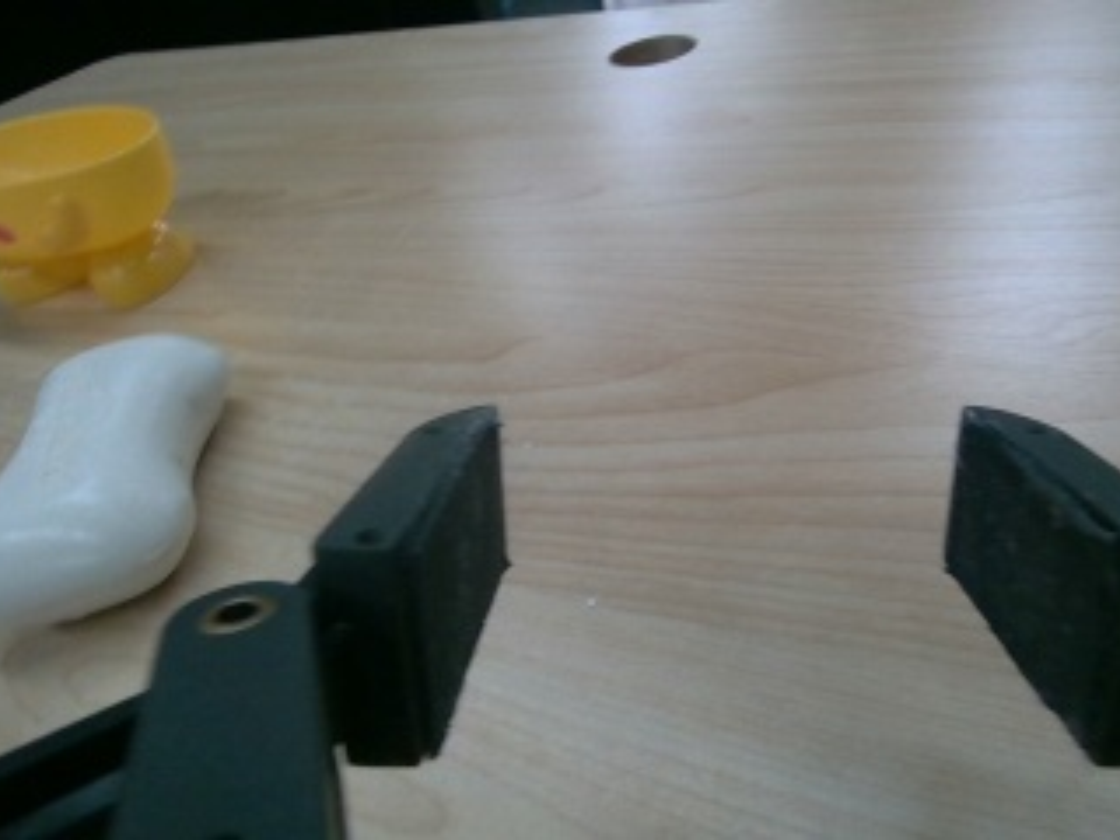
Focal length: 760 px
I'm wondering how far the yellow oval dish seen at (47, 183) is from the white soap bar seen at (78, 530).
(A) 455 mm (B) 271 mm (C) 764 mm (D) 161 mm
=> D
